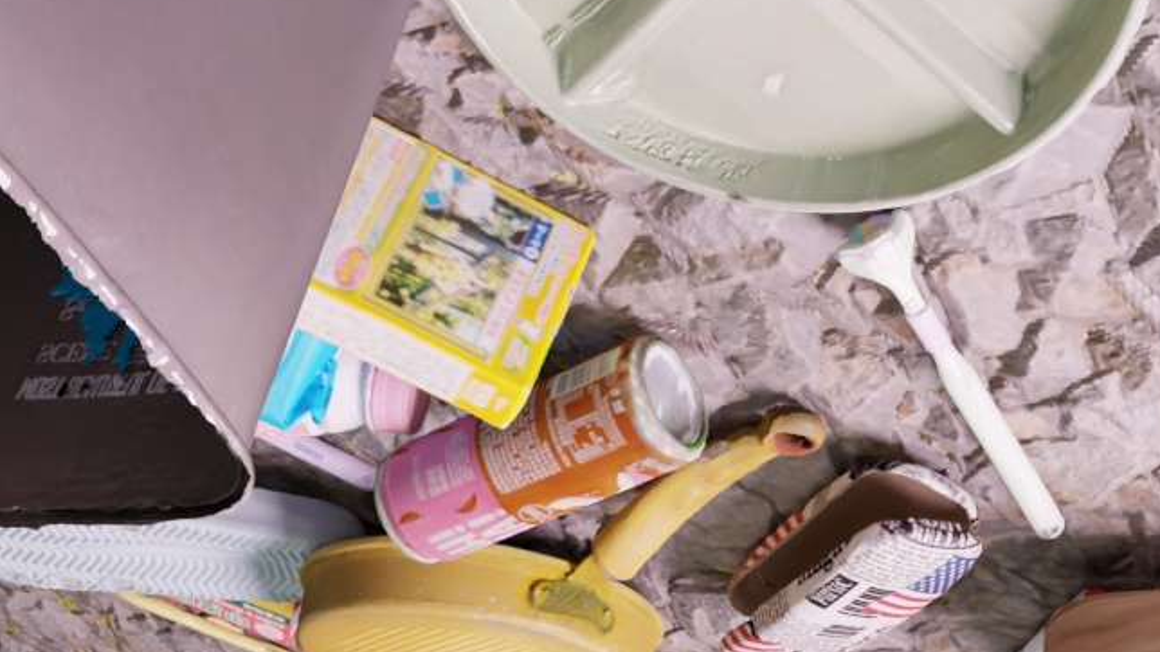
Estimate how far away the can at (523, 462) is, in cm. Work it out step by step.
Edges: (382, 527), (695, 383)
Physical span: about 15.0 cm
Span in pixels = sqrt((695 - 382)^2 + (527 - 383)^2) = 345 px
Focal length: about 1650 px
Distance = focal length * physical span / span in pixels = 1650 * 15.0 / 345 = 71.7 cm
